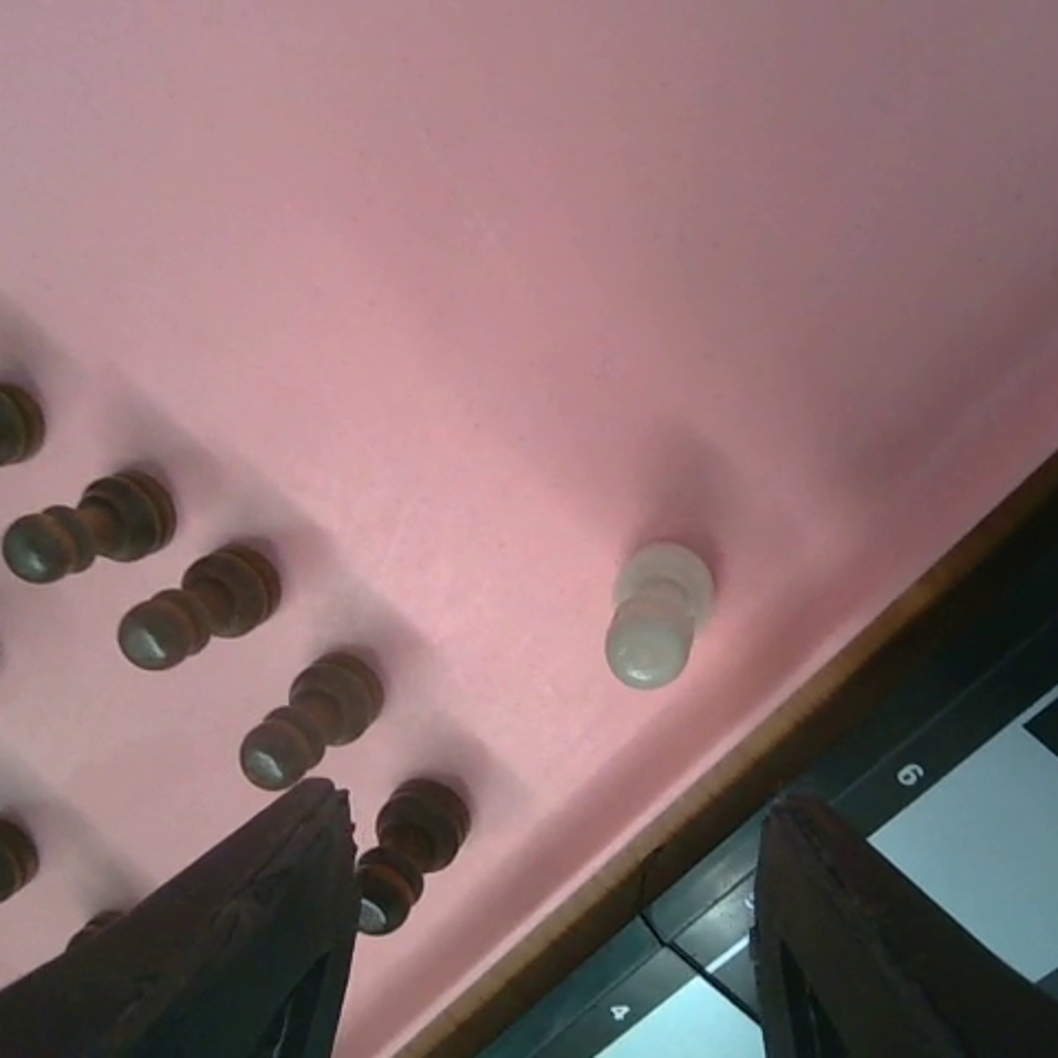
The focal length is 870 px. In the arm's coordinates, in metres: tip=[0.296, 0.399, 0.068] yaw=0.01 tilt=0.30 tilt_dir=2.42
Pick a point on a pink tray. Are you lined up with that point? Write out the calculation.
Pink tray: pixel (472, 298)
Going straight down, the gripper lands at: (632, 663)
Error right in the image ≈ -0.026 m
Error up in the image ≈ 0.057 m
Image right, in the arm's axes = (cos(yaw), sin(yaw)) = (cos(0.01), sin(0.01)) = (1.000, 0.010)
Image up, in the arm's axes = (-sin(yaw), cos(yaw)) = (-0.010, 1.000)
Move = error right · image right + error up · image up = -0.026 · (1.000, 0.010) + 0.057 · (-0.010, 1.000) = (-0.027, 0.057) m
Target = tip + move = (0.296, 0.399) + (-0.027, 0.057) = (0.269, 0.456) m
Distance to move = √((-0.027)² + 0.057²) = 0.063 m
Lined up (within 0.02 m)? 0.063 ≥ 0.02, so no
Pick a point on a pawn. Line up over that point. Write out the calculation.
Pawn: pixel (424, 825)
Going straight down, the gripper lands at: (632, 663)
Error right in the image ≈ -0.034 m
Error up in the image ≈ -0.030 m
Image right, in the arm's axes = (cos(yaw), sin(yaw)) = (cos(0.01), sin(0.01)) = (1.000, 0.010)
Image up, in the arm's axes = (-sin(yaw), cos(yaw)) = (-0.010, 1.000)
Move = error right · image right + error up · image up = -0.034 · (1.000, 0.010) + (-0.030) · (-0.010, 1.000) = (-0.034, -0.030) m
Target = tip + move = (0.296, 0.399) + (-0.034, -0.030) = (0.262, 0.369) m
Distance to move = √((-0.034)² + (-0.030)²) = 0.045 m
Lined up to begin with (within 0.02 m)? 0.045 ≥ 0.02, so no
